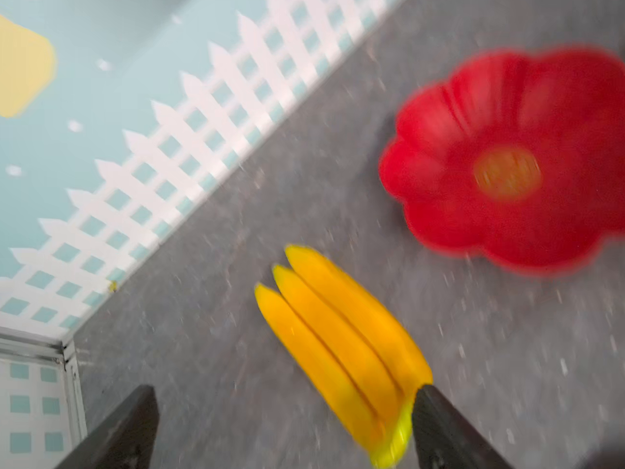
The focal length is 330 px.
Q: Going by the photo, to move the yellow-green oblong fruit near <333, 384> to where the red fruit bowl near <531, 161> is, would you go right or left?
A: right
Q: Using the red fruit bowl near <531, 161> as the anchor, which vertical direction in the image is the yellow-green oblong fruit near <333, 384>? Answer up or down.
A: down
